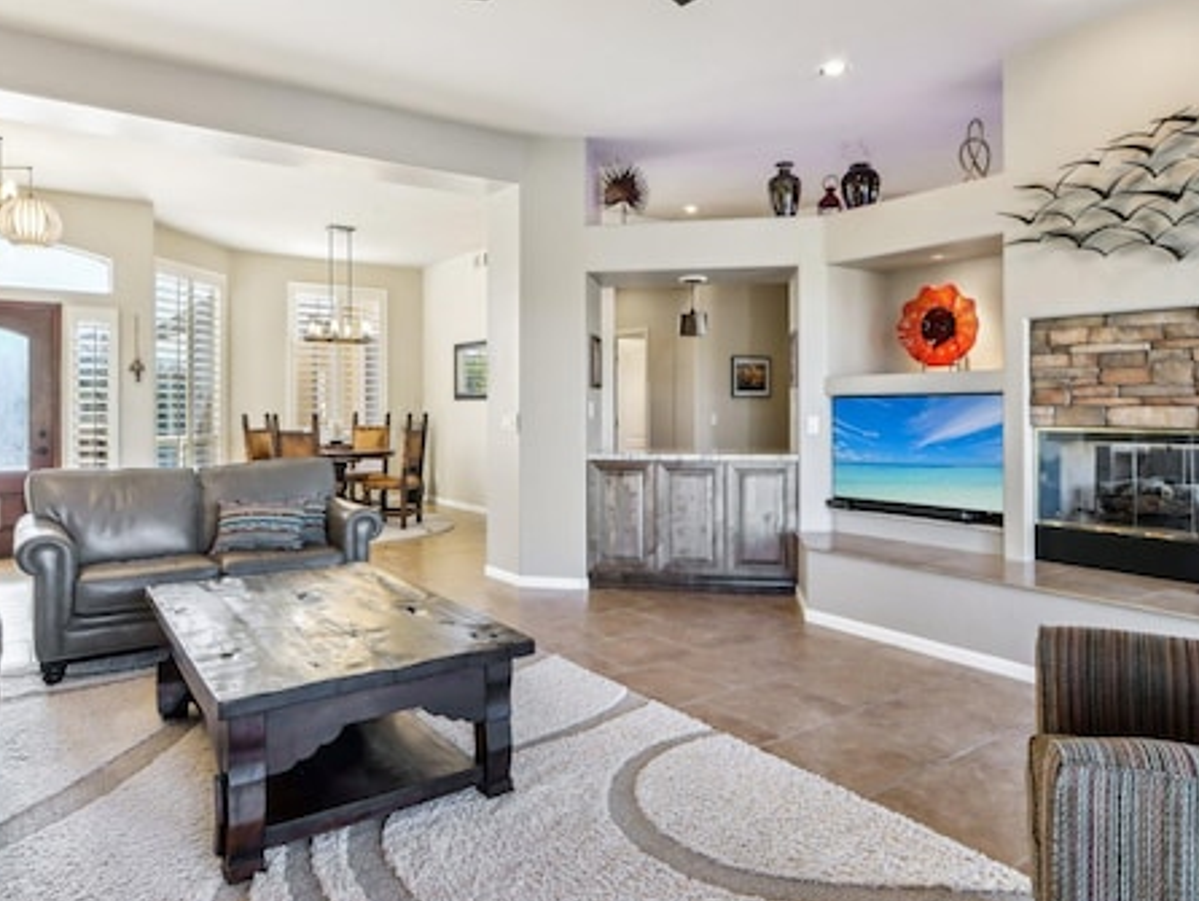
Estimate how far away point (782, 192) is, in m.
5.438
